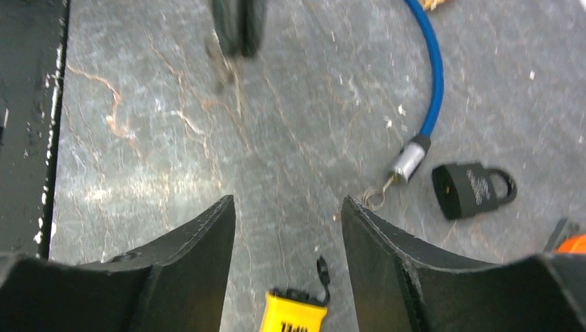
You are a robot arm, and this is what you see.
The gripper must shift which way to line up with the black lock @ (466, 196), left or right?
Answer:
right
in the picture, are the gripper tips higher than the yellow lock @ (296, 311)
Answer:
yes
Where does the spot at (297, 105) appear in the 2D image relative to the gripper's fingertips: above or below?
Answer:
above
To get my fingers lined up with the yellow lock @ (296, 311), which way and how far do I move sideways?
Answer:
right by 0.5 centimetres
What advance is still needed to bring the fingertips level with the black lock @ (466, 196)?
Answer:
7.6 centimetres
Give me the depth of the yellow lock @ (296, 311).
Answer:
22.9 centimetres
